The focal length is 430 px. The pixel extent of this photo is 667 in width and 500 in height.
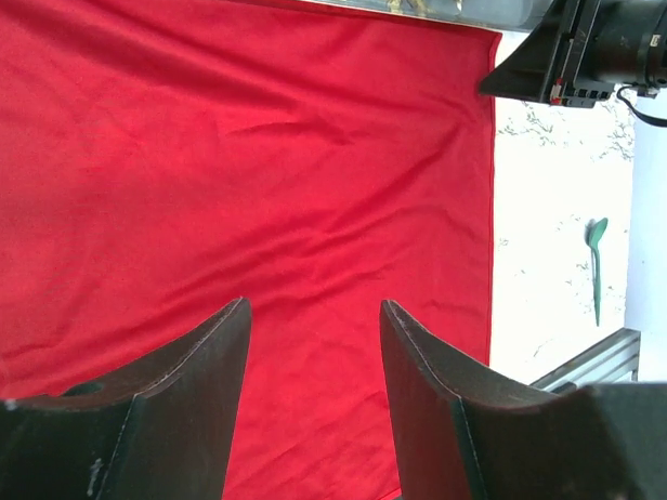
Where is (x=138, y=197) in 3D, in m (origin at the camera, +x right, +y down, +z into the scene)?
(-0.122, -0.033, 0.263)

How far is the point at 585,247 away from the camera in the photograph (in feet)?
1.935

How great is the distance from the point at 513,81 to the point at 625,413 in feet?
1.345

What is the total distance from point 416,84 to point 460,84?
5.9 cm

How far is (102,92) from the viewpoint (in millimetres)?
245

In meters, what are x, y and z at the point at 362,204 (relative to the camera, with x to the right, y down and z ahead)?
(0.024, -0.039, 0.360)

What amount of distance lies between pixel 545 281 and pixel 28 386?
0.543 metres

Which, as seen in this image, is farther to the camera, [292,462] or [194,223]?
[292,462]

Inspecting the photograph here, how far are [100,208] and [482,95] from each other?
0.363 metres

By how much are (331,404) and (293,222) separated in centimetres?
16.5

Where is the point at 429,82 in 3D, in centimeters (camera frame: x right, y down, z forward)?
(8.7, -15.2, 38.6)

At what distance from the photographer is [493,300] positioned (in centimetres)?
48.5

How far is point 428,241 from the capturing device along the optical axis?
0.412m

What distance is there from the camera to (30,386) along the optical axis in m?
0.243

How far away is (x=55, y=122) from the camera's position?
235 mm

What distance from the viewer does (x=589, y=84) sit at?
344 mm

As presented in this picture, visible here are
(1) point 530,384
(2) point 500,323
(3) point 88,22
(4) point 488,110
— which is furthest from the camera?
(1) point 530,384

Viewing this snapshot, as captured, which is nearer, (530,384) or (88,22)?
(88,22)

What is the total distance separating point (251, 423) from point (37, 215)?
207 mm

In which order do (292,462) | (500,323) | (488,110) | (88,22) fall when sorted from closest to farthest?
(88,22), (292,462), (488,110), (500,323)

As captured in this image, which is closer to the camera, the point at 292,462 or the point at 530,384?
the point at 292,462

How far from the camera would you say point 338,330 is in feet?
1.191

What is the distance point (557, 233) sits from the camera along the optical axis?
1.784ft
